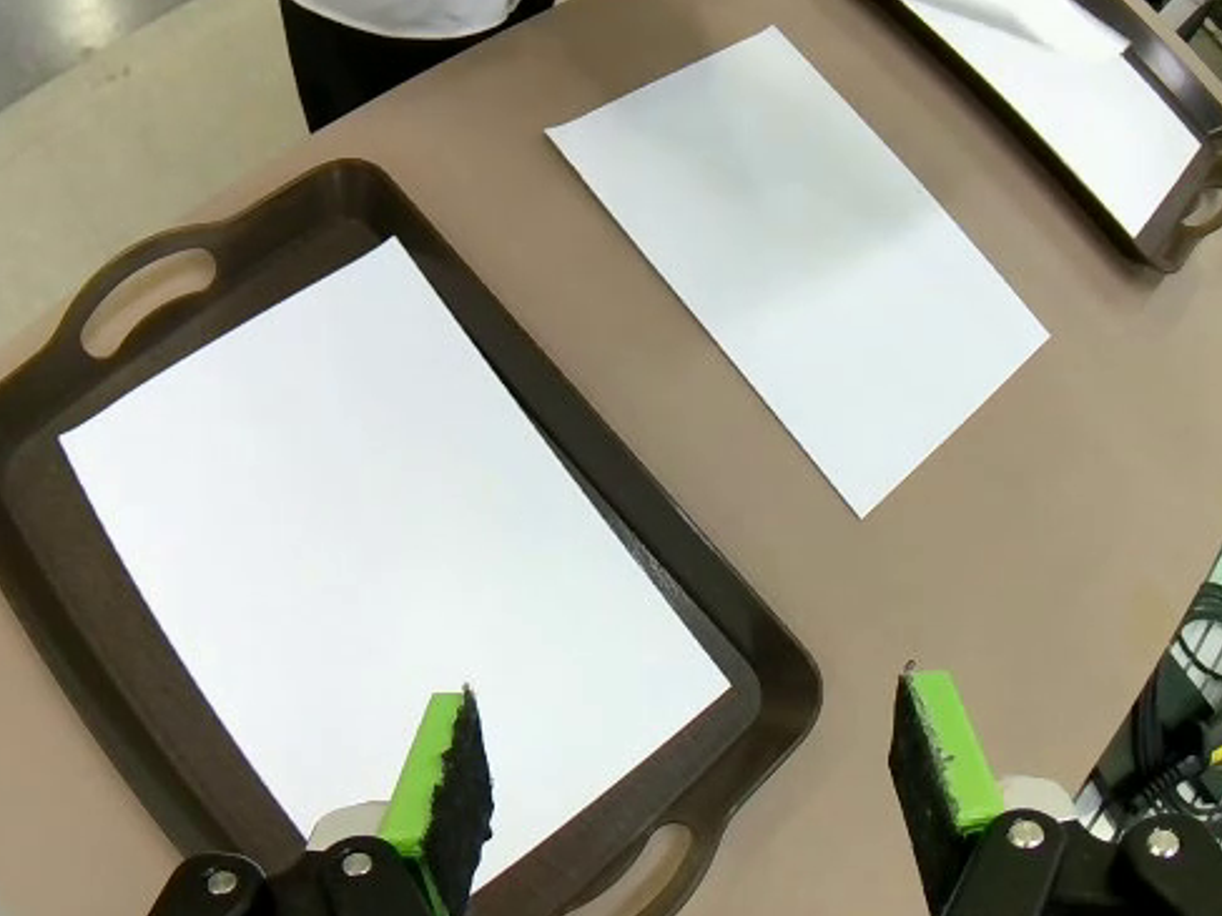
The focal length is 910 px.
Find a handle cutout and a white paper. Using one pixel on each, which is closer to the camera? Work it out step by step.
Handle cutout: pixel (176, 274), depth ≈ 43.7 cm
White paper: pixel (869, 322), depth ≈ 54.4 cm
Compare the depths: 43.7 < 54.4
Closer to the camera: handle cutout
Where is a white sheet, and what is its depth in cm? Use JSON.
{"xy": [1097, 111], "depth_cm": 67.7}
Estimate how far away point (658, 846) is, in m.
0.41
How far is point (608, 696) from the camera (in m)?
0.43
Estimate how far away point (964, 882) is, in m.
0.09
